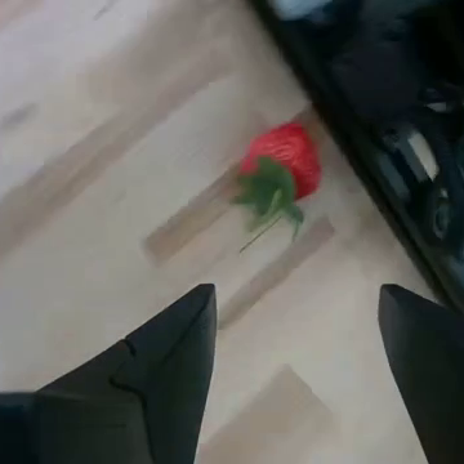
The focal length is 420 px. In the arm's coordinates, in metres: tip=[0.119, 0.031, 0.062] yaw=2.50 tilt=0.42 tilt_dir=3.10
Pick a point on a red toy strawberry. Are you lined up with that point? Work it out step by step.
Red toy strawberry: at (280, 169)
Spot straight below the gripper: (229, 252)
Offset right in the image ≈ 0.022 m
Offset up in the image ≈ 0.036 m
Image right, in the arm's axes = (cos(yaw), sin(yaw)) = (cos(2.50), sin(2.50)) = (-0.801, 0.598)
Image up, in the arm's axes = (-sin(yaw), cos(yaw)) = (-0.598, -0.801)
Move = offset right × image right + offset up × image up = 0.022 × (-0.801, 0.598) + 0.036 × (-0.598, -0.801) = (-0.039, -0.016) m
New position = tip + move = (0.119, 0.031) + (-0.039, -0.016) = (0.080, 0.015) m
Length of the move = √((-0.039)² + (-0.016)²) = 0.042 m
Lined up (within 0.02 m)? 0.042 ≥ 0.02, so no
